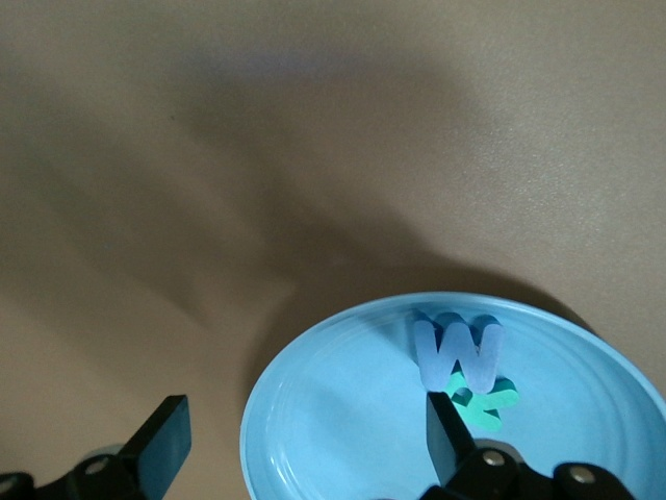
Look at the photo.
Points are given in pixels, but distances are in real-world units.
**How long would a straight line from the spot at (391, 325) to the spot at (475, 153) be? Roughly is fine. Don't use digits.**
Three inches

**I'd like to know the distance between the spot at (435, 207) and the spot at (116, 311). Roughly is fine. Don't use digits.**
Seven inches

**Checking: how far is the spot at (237, 33) from the spot at (260, 161)? Roughly is fine. Don't use digits.**
Two inches

